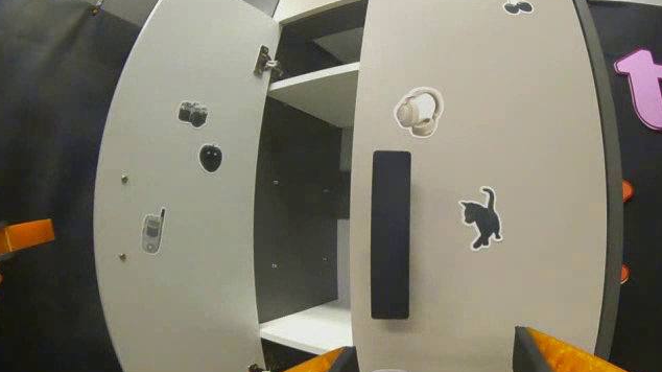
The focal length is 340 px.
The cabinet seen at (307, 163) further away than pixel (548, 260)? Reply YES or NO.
YES
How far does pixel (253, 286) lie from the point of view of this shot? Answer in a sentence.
The depth is 21.5 in.
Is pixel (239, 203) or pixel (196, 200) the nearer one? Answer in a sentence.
Pixel (196, 200) is the nearer one.
